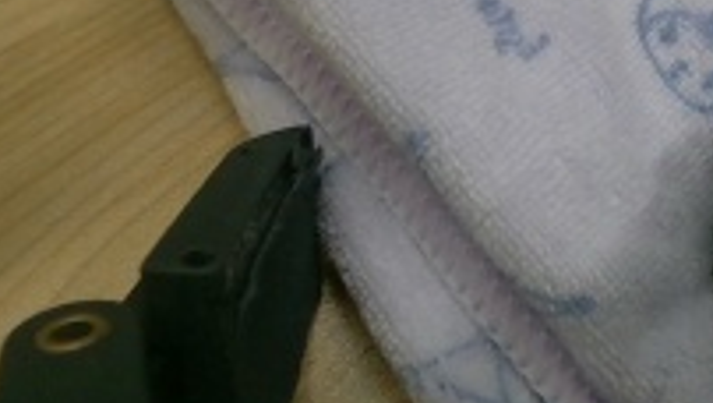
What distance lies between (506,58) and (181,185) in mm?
52

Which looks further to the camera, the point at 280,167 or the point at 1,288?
the point at 1,288

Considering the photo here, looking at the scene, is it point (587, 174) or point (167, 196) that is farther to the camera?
point (167, 196)

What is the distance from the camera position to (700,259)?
0.272 feet

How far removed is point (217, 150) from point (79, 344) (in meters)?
0.06

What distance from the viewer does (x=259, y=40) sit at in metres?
0.10

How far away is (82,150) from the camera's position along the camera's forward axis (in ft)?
0.38

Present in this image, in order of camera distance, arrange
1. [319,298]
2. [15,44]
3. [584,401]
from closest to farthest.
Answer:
[584,401] < [319,298] < [15,44]

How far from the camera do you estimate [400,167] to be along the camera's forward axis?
8.8cm

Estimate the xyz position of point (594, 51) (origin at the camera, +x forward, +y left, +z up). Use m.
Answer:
(0.091, -0.030, 0.019)

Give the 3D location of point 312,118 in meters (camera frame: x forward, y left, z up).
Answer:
(0.095, 0.005, 0.010)

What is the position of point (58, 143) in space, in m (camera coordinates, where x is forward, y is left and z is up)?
(0.117, 0.043, 0.009)

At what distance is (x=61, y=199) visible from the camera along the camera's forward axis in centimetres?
11.3

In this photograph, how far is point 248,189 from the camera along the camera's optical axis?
7.9 centimetres

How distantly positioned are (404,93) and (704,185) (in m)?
0.04

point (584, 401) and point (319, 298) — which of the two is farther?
point (319, 298)

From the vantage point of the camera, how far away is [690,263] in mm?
82

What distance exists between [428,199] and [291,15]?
2.7 cm

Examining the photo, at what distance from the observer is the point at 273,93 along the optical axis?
9.8 centimetres

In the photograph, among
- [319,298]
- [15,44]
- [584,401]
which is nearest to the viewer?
[584,401]

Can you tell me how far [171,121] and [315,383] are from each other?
0.04 meters

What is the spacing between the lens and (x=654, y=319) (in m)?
0.08

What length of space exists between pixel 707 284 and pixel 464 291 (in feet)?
0.09
